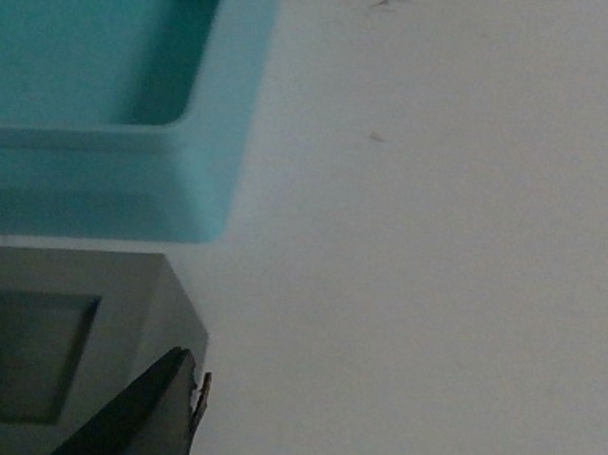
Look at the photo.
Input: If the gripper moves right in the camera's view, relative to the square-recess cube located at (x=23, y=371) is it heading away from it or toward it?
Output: Away from it
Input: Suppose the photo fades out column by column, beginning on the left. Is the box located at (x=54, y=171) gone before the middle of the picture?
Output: Yes
